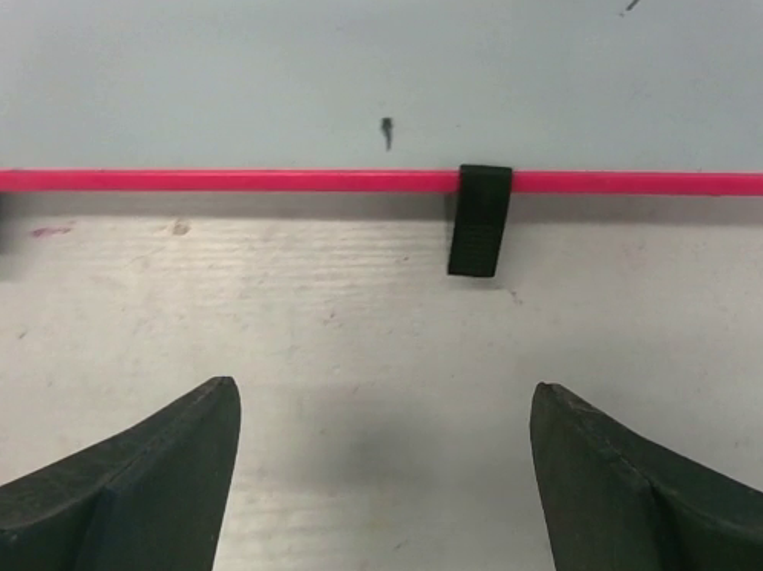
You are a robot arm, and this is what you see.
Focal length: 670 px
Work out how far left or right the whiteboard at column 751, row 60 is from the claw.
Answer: right 8.4 cm
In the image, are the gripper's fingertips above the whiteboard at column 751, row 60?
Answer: no
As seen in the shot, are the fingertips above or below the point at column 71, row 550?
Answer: above
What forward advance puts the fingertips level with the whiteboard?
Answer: 5.8 cm
